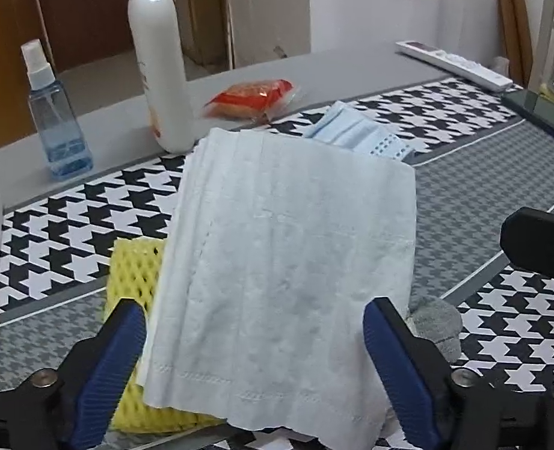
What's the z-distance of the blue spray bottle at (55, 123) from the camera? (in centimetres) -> 26.8 cm.
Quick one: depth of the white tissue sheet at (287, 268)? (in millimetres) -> 138 mm.
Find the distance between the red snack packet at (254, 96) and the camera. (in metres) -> 0.346 m.
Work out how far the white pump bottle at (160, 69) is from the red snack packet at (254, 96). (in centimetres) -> 11.0 cm.
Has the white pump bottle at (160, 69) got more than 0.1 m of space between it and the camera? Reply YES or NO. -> YES.
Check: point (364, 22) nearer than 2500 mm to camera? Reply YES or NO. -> YES.
